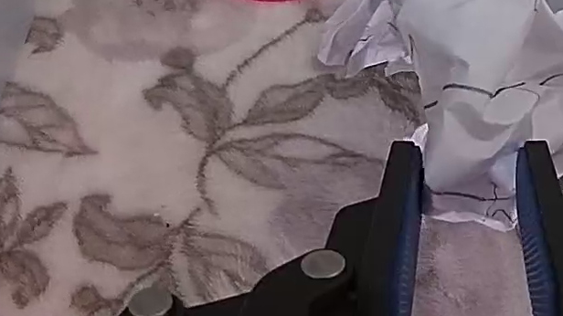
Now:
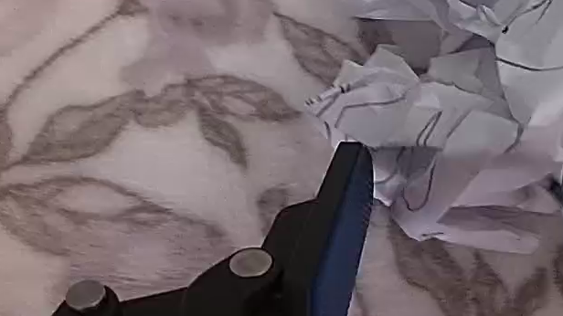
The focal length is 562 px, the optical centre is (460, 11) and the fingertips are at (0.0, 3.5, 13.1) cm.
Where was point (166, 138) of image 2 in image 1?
[355, 105]
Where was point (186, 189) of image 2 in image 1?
[374, 140]
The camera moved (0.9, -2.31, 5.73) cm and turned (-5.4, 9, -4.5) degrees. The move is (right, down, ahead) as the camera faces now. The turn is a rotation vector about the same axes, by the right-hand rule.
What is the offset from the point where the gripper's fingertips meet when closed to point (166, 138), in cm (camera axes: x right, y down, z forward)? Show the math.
Match in image 1: (355, 105)
Lens distortion: too large to triangulate
Depth ≈ 13.3 cm
Right of the camera ≈ -7.9 cm
Down from the camera ≈ 3.4 cm
From the fingertips = (right, down, depth) − fingertips = (-7.9, 3.4, 13.3) − (0.0, 3.5, 13.1) = (-7.9, -0.1, 0.2) cm
Between the fingers? no
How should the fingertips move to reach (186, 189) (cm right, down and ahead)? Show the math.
Match in image 1: (374, 140)
Lens distortion: too large to triangulate
Depth ≈ 12.7 cm
Right of the camera ≈ -7.0 cm
Down from the camera ≈ 4.6 cm
From the fingertips = (right, down, depth) − fingertips = (-7.0, 4.6, 12.7) − (0.0, 3.5, 13.1) = (-7.0, 1.1, -0.4) cm
Between the fingers? no
